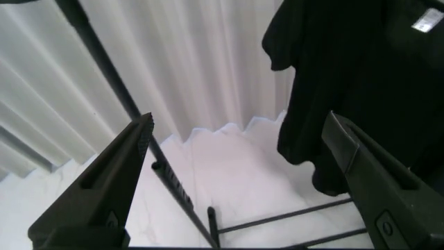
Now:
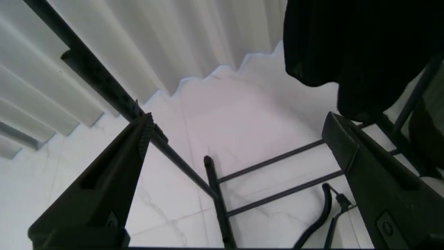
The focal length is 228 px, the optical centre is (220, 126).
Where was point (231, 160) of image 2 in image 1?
[231, 213]
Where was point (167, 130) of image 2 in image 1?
[176, 175]
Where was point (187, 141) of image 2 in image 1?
[194, 189]
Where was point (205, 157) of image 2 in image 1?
[209, 207]
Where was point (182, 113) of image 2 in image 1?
[192, 161]
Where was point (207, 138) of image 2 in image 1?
[211, 189]
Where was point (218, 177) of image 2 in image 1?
[219, 228]
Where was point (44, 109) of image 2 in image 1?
[68, 139]
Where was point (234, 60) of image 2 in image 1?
[242, 120]
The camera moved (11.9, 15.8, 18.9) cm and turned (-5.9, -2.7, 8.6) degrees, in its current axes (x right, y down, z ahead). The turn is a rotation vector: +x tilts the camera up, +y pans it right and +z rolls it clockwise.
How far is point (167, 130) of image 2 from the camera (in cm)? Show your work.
Same point in image 1: (176, 175)
Lens distortion: small
With the camera's turn undone = (176, 175) rotated by (5.9, 2.7, -8.6) degrees = (194, 156)
Shift in x = 194 - 167 = 27 px
Pixels from centre = 194 - 220 = -26 px
Depth = (focal length · move right - pixels from centre · move ahead) / shift = (228 · 11.9 - (-26) · 18.9) / 27 = (2713.2 - (-491.4)) / 27 = 3204.6 / 27 = 118.7 cm
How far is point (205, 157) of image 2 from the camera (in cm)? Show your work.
Same point in image 1: (209, 207)
Lens distortion: small
With the camera's turn undone = (209, 207) rotated by (5.9, 2.7, -8.6) degrees = (230, 181)
Shift in x = 230 - 205 = 25 px
Pixels from centre = 230 - 220 = 10 px
Depth = (focal length · move right - pixels from centre · move ahead) / shift = (228 · 11.9 - 10 · 18.9) / 25 = (2713.2 - 189) / 25 = 2524.2 / 25 = 101.0 cm
